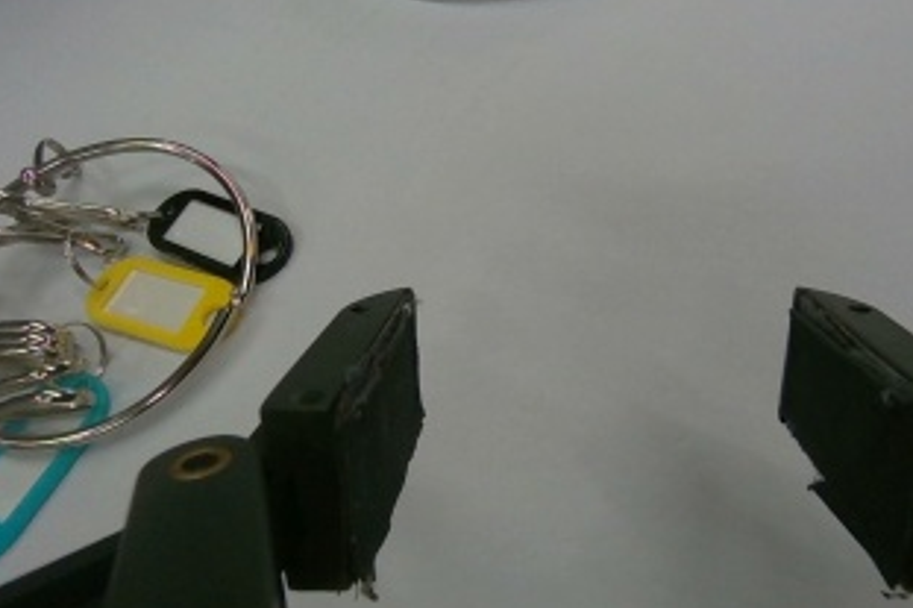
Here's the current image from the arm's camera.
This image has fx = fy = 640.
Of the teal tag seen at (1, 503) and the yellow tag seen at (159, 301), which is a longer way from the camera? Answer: the yellow tag
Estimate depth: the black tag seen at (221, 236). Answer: 18 centimetres
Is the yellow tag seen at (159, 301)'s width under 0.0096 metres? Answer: no
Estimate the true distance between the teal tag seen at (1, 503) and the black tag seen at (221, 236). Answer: 8 centimetres
